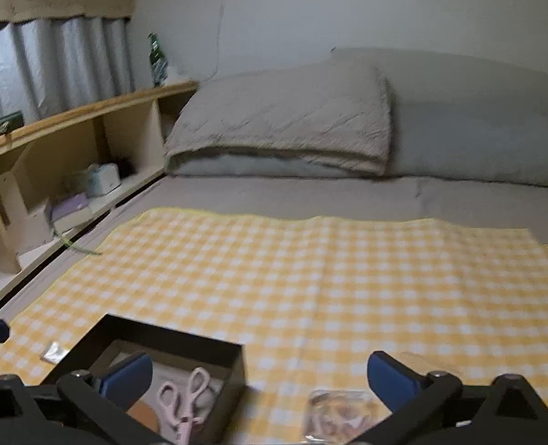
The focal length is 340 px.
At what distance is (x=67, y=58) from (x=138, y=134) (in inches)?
17.34

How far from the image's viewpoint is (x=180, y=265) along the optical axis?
2.072 ft

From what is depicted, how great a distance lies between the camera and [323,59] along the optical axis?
121.4 cm

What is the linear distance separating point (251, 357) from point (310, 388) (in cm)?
9.4

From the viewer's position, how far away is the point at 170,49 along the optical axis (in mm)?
1309

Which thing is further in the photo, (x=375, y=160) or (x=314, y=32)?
(x=314, y=32)

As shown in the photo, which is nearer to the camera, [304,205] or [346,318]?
[346,318]

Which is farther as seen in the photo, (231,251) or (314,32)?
(314,32)

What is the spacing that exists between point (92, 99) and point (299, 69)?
0.787 metres

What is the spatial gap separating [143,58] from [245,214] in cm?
104.1

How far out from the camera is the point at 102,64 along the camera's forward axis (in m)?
1.151

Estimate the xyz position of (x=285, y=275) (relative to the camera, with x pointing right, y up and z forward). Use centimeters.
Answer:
(2.1, -9.1, 58.3)

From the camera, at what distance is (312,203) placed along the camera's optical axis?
86.1 cm

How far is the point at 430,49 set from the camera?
3.572 feet

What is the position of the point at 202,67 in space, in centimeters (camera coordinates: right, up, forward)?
(-29.7, 67.1, 132.5)

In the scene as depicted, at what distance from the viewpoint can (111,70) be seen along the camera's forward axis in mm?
1250

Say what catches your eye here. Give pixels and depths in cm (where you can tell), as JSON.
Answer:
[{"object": "clear plastic packet", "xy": [340, 412]}, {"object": "black open box", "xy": [173, 341], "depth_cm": 37.6}, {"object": "pink eyelash curler", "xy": [185, 398], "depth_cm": 34.7}, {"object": "small silver packet", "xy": [53, 353]}]

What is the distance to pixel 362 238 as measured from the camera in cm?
66.5
